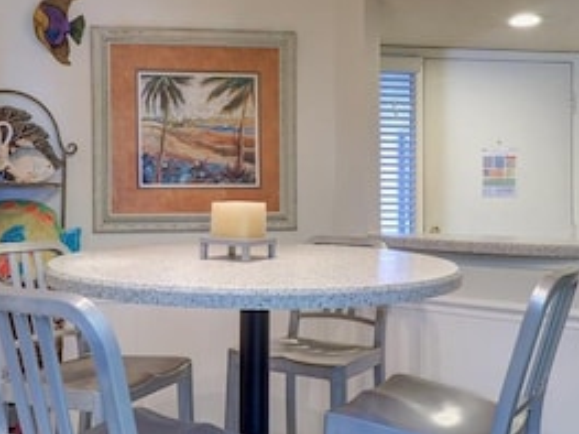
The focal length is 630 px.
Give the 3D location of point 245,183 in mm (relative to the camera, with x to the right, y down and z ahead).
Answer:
(-195, -147, 2742)

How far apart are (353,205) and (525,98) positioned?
74.9 inches

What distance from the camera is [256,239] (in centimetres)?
147

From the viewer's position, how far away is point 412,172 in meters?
3.88

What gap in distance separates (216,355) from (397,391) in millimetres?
1318

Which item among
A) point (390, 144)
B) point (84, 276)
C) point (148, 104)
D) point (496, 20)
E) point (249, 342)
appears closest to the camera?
point (84, 276)

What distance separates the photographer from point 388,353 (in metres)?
2.56

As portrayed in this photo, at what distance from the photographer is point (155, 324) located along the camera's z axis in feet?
8.73

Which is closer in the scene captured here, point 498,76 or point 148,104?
point 148,104

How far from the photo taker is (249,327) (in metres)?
1.54

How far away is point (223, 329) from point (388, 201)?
4.99 feet

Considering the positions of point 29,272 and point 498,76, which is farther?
point 498,76

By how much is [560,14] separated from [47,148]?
2.58m

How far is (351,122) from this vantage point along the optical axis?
2.72m

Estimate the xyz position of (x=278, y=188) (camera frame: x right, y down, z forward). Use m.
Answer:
(-0.05, -0.13, 2.76)

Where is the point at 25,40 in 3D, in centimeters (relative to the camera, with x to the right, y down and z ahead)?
(-108, -72, 254)

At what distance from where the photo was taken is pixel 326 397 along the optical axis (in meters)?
2.71

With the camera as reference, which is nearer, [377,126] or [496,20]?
[377,126]

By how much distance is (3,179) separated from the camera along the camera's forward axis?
2.27 metres

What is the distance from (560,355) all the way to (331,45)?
61.1 inches

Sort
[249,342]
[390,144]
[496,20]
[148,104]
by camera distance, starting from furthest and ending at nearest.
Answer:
1. [390,144]
2. [496,20]
3. [148,104]
4. [249,342]

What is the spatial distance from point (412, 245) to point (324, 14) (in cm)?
109

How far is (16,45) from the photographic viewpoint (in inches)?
99.9
